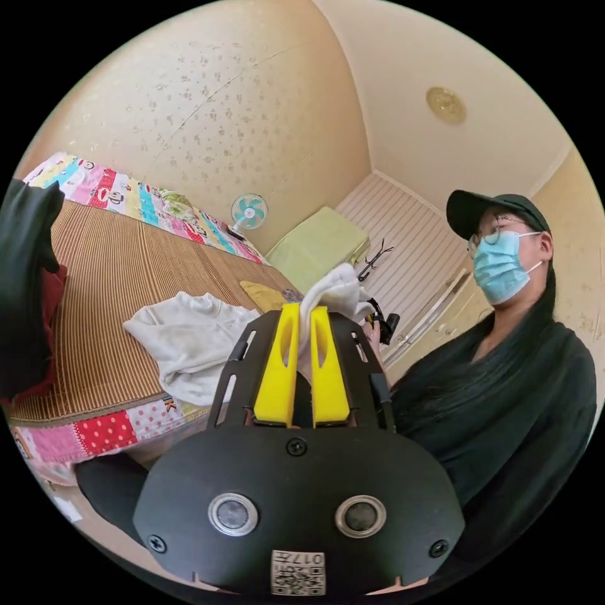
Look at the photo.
Of the pair pixel (278, 229) and pixel (178, 192), the one farther out is pixel (278, 229).
Straight-line distance, pixel (184, 218) to pixel (278, 229): 183 cm.
In this photo, of pixel (349, 215) and pixel (437, 324), the one closer to the camera is pixel (437, 324).
Comparing how far pixel (379, 239) and pixel (184, 218) are from the camera, the farther is pixel (379, 239).
Relative to the camera, pixel (208, 311) sits at a depth of 66 cm.
Taking depth into account, pixel (178, 192) and pixel (208, 311) are 171 cm apart.
